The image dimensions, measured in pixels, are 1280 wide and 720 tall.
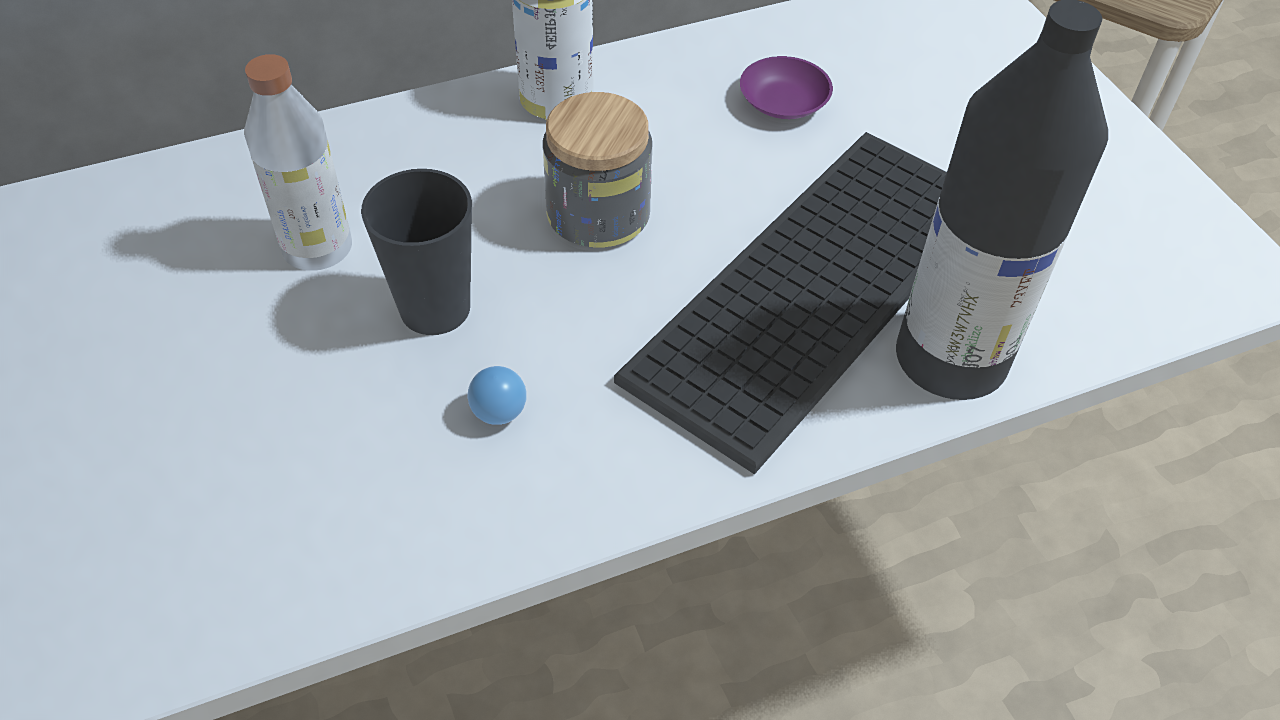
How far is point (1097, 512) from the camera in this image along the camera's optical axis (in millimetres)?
1552

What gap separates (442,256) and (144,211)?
1.060ft

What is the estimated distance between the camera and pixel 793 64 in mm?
1113

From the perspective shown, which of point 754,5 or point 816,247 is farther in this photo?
point 754,5

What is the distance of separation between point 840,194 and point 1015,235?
0.888 ft

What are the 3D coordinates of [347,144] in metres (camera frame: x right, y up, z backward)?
(-0.262, 0.193, -1.055)

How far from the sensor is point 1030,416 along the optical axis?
0.893m

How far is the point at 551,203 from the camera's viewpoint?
0.963m

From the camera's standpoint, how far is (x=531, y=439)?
0.860m

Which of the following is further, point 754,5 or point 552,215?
point 754,5

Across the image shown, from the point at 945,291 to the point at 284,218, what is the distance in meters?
0.502

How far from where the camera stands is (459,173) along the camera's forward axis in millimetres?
1034

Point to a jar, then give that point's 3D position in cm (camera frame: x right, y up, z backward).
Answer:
(597, 169), at (-3.3, 14.7, -91.0)

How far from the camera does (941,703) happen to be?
138.5 centimetres

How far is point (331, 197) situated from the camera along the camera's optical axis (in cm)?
91.9

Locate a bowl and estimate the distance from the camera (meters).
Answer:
(786, 87), 1.110 meters

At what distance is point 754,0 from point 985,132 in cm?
73.8

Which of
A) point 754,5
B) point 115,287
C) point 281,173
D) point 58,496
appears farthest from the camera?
point 754,5

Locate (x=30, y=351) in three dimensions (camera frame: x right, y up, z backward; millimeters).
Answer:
(-467, 7, -902)
